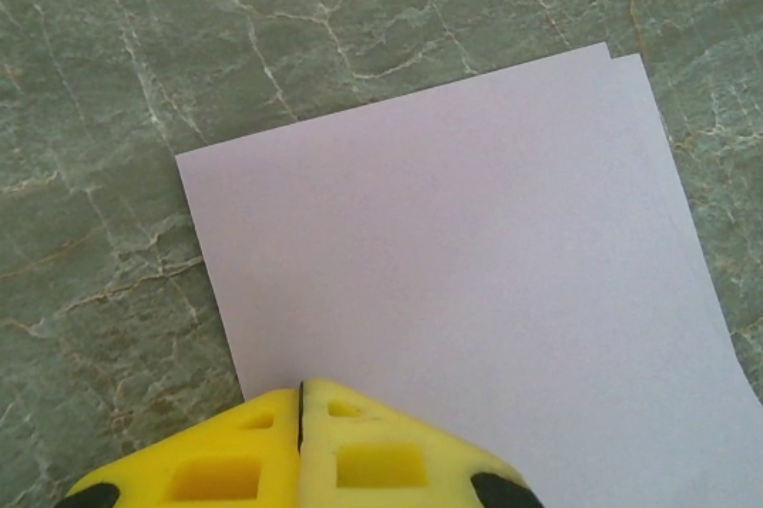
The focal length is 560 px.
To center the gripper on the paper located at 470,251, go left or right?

Right.

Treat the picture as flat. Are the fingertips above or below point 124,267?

Below.

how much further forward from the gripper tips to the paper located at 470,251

Around 2.3cm.

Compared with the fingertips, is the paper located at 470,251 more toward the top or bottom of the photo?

Top.

